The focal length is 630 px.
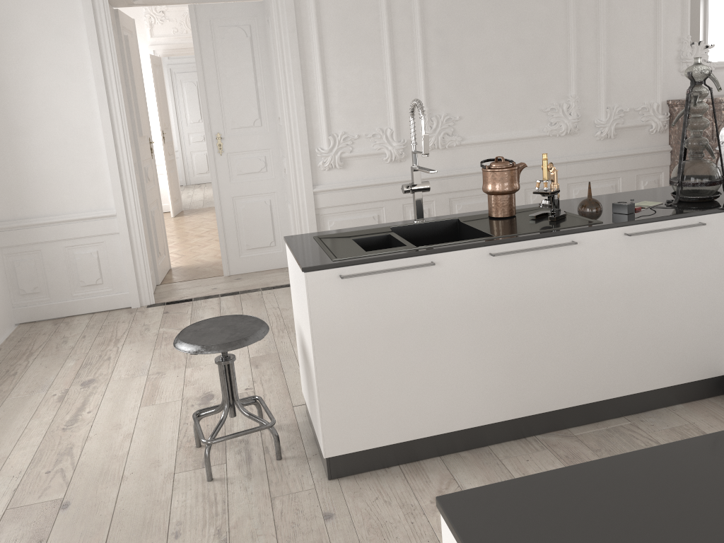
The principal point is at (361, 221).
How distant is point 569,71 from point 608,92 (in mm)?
452

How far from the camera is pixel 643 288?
2689 mm

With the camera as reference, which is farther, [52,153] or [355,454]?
[52,153]

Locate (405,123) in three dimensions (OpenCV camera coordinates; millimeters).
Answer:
(373, -841, 5356)

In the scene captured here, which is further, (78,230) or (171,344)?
(78,230)

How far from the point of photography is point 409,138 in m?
5.38

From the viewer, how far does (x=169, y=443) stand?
289 centimetres

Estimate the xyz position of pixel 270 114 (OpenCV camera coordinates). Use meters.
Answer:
(-0.83, -0.96, 5.63)

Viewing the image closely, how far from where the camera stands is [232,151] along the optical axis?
5610 mm

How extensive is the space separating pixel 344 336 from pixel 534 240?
0.86m

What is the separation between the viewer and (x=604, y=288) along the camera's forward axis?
104 inches

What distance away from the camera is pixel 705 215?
270 cm

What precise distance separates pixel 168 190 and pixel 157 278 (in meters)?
4.01

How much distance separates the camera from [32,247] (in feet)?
15.8

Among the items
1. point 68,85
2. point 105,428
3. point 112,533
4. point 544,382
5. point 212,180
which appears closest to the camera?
point 112,533

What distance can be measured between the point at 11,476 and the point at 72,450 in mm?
259

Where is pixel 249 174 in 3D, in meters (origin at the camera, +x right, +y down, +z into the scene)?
(-1.02, -0.42, 5.69)

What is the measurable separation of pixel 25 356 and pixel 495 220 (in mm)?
3266

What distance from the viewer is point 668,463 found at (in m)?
0.96

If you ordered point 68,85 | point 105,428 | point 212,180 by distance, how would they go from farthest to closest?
point 212,180
point 68,85
point 105,428

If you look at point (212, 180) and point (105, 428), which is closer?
point (105, 428)

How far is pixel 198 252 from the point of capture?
271 inches

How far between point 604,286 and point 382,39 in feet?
10.6
